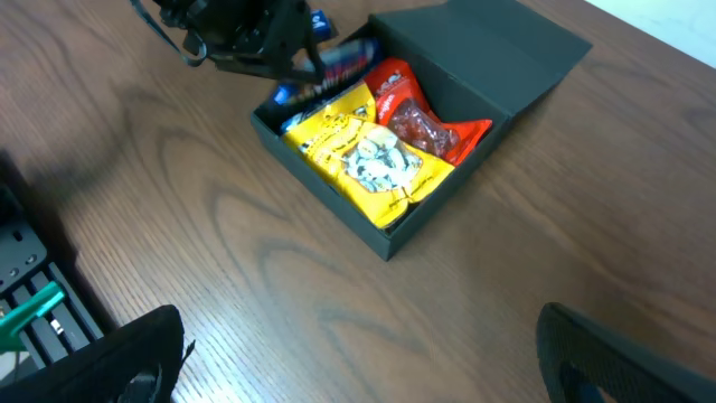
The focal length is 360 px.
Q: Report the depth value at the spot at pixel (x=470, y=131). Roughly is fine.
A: approx. 0.37 metres
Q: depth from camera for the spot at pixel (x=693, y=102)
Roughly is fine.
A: approx. 0.45 metres
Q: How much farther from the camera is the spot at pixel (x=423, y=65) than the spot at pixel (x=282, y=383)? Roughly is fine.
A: approx. 0.05 metres
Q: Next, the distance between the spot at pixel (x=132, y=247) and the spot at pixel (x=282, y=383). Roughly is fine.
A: approx. 0.22 metres
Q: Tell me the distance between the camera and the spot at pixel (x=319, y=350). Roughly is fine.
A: approx. 0.36 metres
